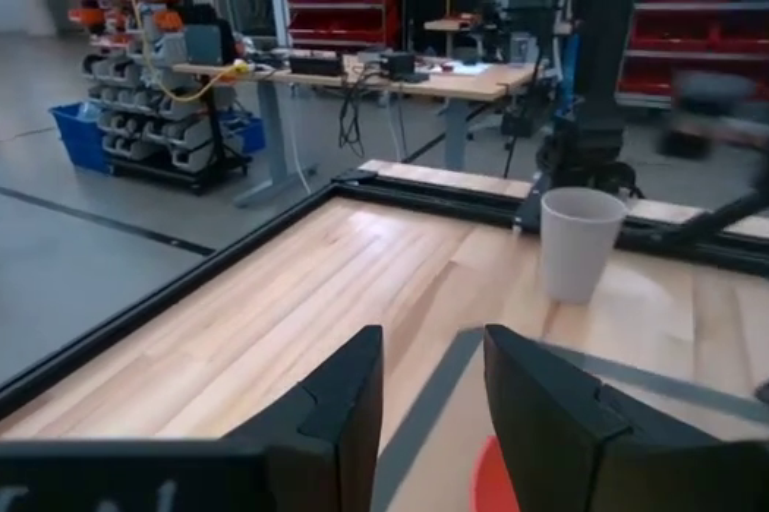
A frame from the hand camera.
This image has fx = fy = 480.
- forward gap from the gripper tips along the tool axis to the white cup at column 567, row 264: 0.374 m
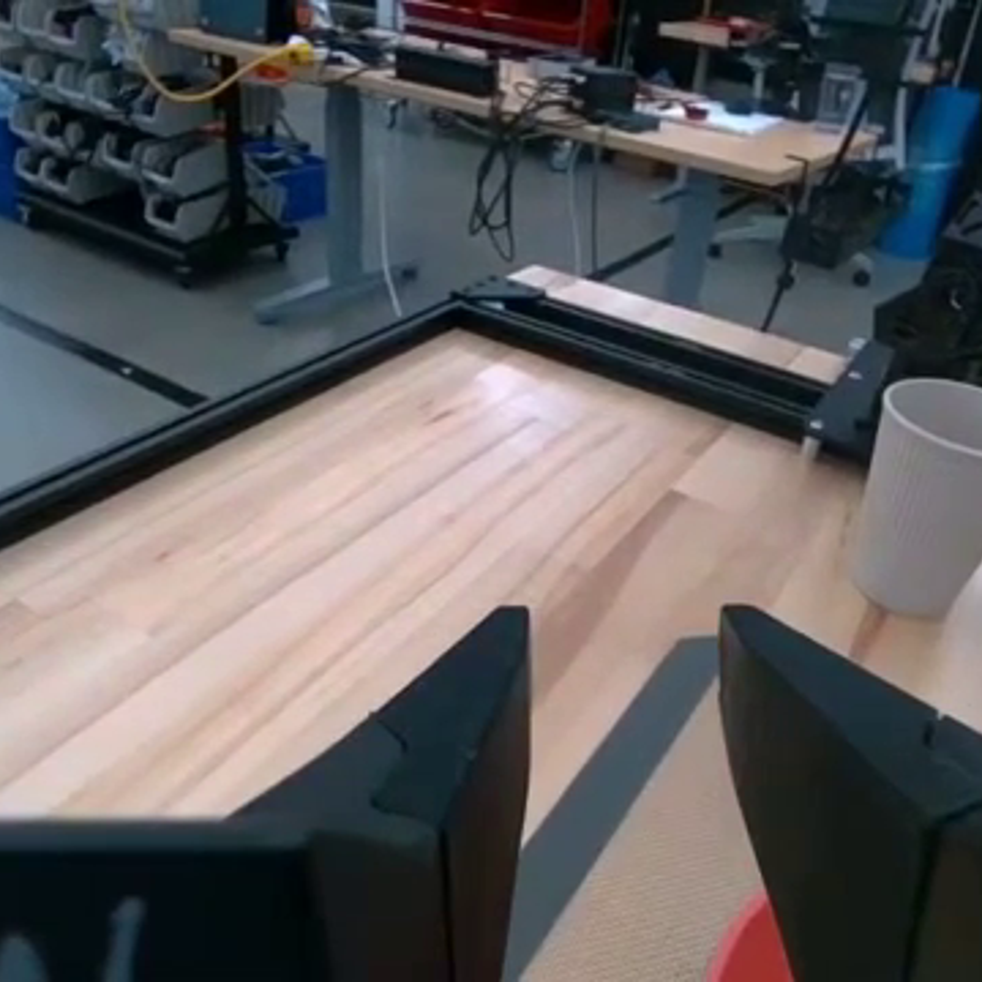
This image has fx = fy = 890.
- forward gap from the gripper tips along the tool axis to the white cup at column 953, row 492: 0.307 m
